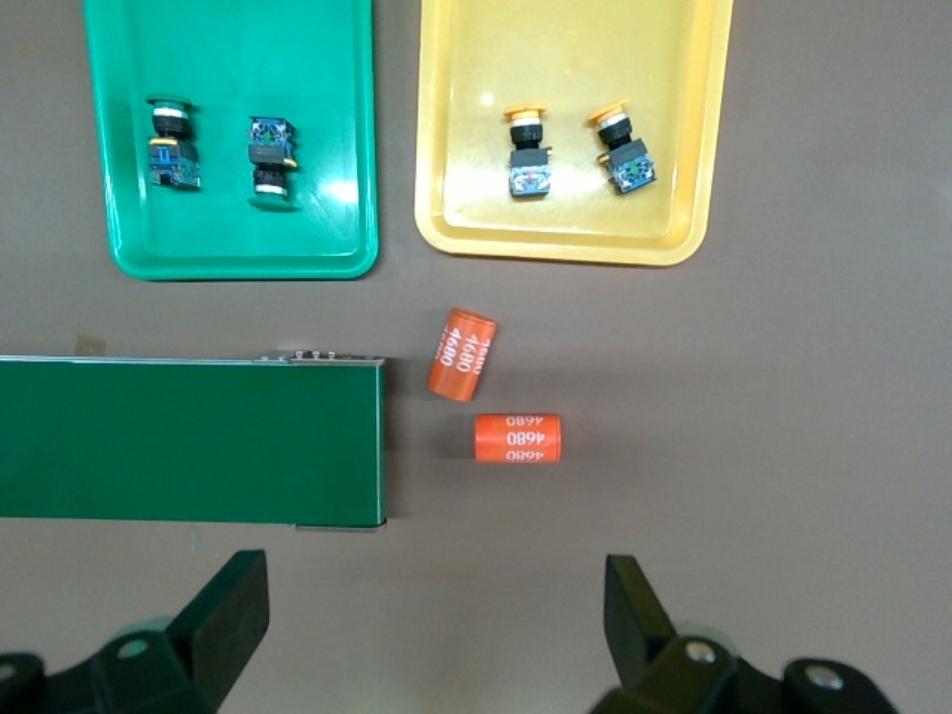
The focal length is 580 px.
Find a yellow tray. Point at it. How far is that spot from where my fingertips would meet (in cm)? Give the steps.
Where the fingertips would meet: pixel (441, 568), depth ≈ 16.4 cm
Yellow tray: pixel (565, 240), depth ≈ 54.0 cm
Forward = object depth - fingertip depth = 54.0 - 16.4 = 37.6 cm
Right of the fingertips ≈ 9.2 cm
Down from the fingertips ≈ -17.1 cm
Straight-line distance = √(forward² + right² + down²) = √(37.6² + 9.2² + (-17.1)²) = 42.3 cm
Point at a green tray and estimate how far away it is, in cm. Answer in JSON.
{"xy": [225, 253], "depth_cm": 55.8}
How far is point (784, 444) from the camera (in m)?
0.57
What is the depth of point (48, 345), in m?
0.57
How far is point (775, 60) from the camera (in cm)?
51.8
